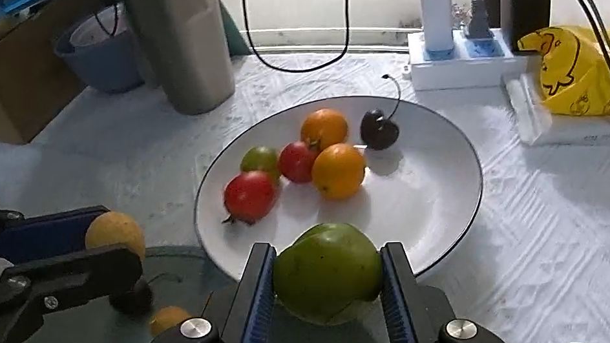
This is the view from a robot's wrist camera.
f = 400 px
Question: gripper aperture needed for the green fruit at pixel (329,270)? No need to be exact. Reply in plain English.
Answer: That'd be about 32 millimetres.

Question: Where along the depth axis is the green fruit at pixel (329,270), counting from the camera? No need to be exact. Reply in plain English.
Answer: That's 105 millimetres.

